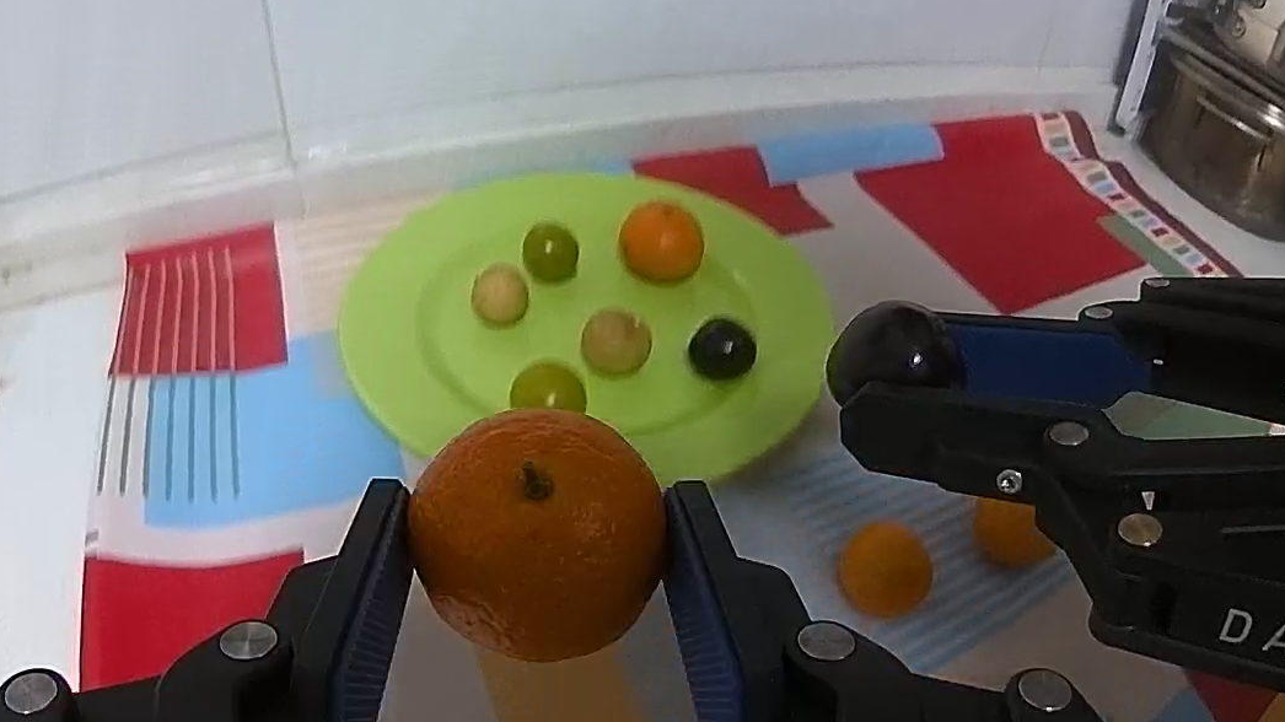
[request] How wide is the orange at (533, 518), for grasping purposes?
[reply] 3.7 cm
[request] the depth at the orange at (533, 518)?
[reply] 9.8 cm
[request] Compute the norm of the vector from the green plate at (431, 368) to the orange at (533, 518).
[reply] 21.8 cm
